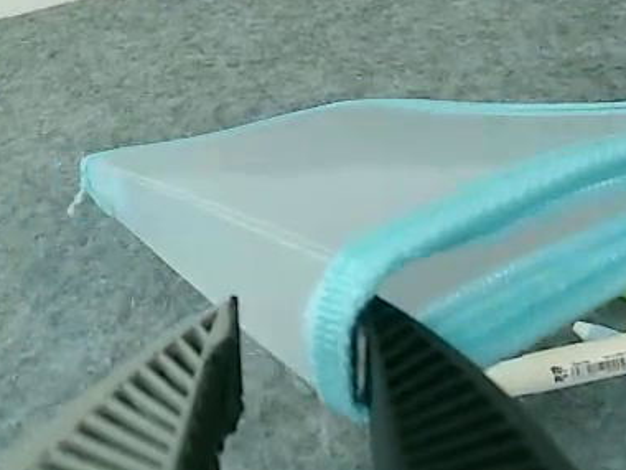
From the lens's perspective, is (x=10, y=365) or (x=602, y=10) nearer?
(x=10, y=365)

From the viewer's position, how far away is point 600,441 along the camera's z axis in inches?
9.15

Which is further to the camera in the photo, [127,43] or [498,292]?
[127,43]

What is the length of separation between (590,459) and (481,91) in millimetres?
171

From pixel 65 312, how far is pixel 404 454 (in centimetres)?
22.6

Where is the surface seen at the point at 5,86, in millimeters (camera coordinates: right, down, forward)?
(-161, -78, 389)

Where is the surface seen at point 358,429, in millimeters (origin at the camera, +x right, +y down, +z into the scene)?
(15, 63, 245)

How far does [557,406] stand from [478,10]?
0.707 feet

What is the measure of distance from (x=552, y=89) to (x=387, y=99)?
7.4cm

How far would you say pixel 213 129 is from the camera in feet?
1.134

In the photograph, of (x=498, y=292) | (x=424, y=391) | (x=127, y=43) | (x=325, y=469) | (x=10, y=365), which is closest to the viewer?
(x=424, y=391)

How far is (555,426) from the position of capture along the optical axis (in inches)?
9.31

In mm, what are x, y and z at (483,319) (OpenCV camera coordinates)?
(31, 15, 134)

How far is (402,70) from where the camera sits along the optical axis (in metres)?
0.354

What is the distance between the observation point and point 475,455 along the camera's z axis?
0.295ft

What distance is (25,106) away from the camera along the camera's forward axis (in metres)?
0.376

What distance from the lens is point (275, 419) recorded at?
0.252 m

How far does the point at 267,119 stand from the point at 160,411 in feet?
0.769

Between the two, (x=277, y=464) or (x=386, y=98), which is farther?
(x=386, y=98)

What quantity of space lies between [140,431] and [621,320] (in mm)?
207

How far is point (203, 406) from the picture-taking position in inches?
3.94

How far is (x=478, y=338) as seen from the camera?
0.439 feet

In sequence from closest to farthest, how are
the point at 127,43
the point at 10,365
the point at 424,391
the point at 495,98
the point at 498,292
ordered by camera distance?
1. the point at 424,391
2. the point at 498,292
3. the point at 10,365
4. the point at 495,98
5. the point at 127,43
